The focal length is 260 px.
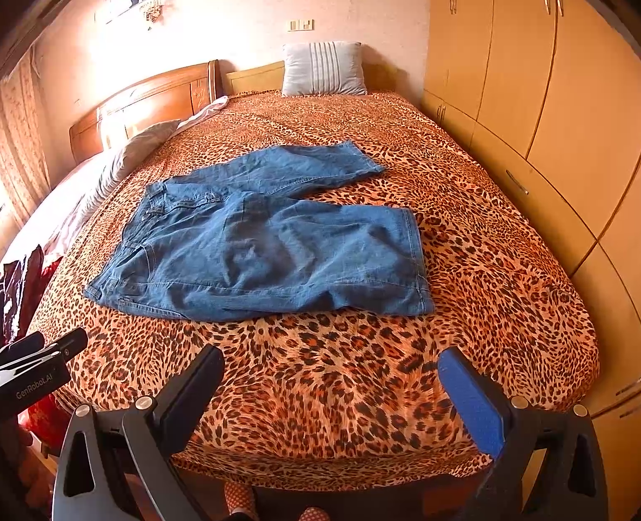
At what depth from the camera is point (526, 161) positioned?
63.8 centimetres

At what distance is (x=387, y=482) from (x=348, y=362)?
0.326m

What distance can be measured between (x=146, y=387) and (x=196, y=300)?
0.451 ft

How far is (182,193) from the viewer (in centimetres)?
51.9

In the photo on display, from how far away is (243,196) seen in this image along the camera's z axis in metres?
0.454

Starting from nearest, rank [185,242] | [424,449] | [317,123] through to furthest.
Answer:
1. [424,449]
2. [185,242]
3. [317,123]

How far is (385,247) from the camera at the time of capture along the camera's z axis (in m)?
0.355

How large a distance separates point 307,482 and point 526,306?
1.559ft

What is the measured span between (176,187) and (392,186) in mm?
490

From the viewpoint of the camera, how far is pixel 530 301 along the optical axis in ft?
1.009

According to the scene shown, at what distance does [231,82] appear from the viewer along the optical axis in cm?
141.2

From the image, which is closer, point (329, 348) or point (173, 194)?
point (329, 348)

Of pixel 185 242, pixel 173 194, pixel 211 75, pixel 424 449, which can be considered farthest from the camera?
pixel 211 75

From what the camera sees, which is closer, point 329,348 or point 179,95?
point 329,348

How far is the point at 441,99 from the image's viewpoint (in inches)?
47.29

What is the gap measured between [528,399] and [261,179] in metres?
0.611

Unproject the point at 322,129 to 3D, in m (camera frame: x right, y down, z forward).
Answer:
(0.003, -0.428, 0.764)

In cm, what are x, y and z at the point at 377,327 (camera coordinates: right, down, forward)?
(6.8, 8.0, 29.9)

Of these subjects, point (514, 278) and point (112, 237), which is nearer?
point (514, 278)

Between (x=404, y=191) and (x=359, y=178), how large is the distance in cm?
9.9

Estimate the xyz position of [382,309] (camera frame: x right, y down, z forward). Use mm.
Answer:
(74, 58, 299)

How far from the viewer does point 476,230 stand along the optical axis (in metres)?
0.418

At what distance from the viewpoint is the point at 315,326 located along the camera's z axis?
304mm
